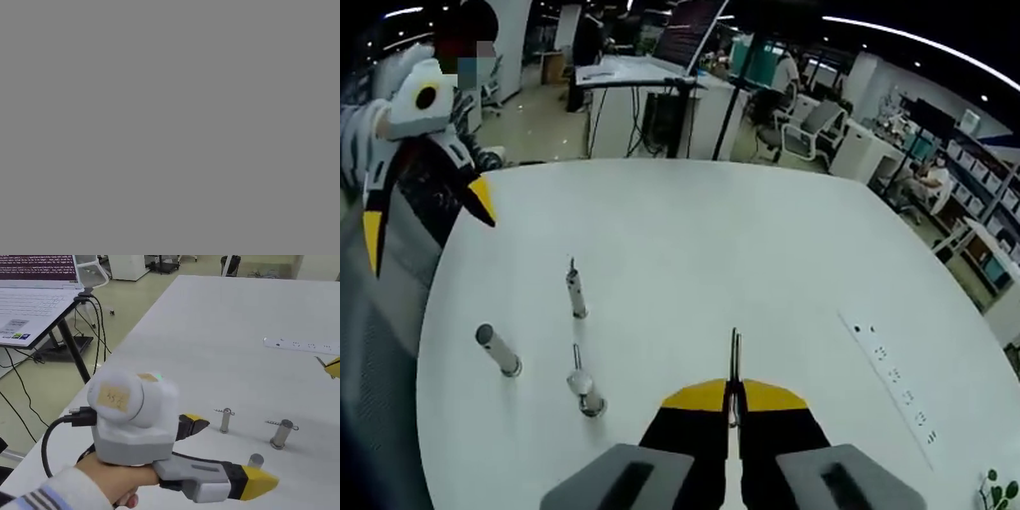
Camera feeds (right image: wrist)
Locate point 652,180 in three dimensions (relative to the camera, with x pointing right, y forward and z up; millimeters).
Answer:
(-53, 493, 138)

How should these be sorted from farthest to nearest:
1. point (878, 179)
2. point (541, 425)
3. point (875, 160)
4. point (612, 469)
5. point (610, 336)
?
1. point (878, 179)
2. point (875, 160)
3. point (610, 336)
4. point (541, 425)
5. point (612, 469)

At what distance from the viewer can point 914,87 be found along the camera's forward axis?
9.608 feet

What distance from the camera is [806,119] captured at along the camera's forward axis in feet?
7.21

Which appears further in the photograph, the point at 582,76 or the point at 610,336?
the point at 582,76

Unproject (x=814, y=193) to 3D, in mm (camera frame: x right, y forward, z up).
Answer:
(335, 612, 159)

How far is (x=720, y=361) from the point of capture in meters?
0.26

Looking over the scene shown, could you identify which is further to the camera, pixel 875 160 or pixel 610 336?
pixel 875 160

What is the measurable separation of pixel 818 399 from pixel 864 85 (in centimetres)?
610.8

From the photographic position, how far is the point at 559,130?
2.42 m

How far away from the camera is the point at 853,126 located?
2.55 meters

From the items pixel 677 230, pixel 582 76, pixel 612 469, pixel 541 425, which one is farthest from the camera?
pixel 582 76

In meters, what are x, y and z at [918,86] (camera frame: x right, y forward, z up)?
(4.319, 2.844, 3.349)

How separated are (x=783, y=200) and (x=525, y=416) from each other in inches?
22.48

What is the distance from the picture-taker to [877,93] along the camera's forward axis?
367.2 cm

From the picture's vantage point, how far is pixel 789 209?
516 mm

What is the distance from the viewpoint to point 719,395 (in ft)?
0.30

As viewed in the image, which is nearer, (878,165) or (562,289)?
(562,289)

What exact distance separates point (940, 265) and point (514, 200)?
41.72 inches

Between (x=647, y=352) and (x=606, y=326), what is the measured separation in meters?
0.05

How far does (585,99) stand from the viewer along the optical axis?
304.3cm

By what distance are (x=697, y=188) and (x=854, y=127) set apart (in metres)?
3.21

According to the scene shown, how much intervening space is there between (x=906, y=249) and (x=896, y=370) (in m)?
0.43
